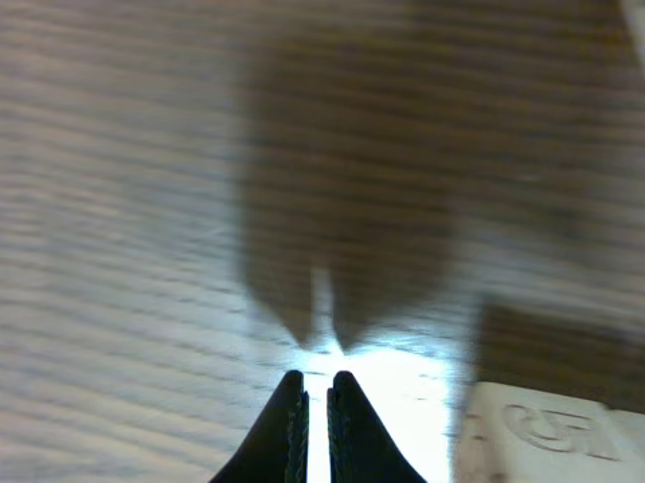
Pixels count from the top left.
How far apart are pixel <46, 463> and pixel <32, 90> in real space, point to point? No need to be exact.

11 cm

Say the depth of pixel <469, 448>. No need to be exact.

10 cm

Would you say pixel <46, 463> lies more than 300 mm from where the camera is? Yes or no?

no

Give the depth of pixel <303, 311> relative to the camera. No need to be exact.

10 cm

